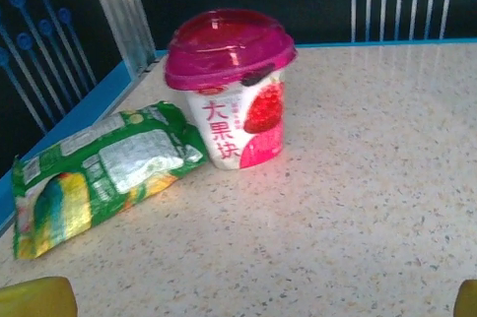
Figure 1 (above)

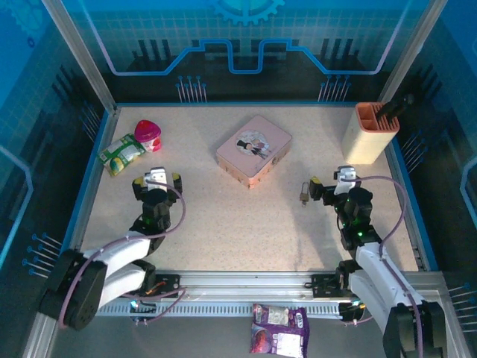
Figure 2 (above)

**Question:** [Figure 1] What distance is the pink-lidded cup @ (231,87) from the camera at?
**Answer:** 26.9 cm

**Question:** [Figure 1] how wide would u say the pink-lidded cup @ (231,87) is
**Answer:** 9.0 cm

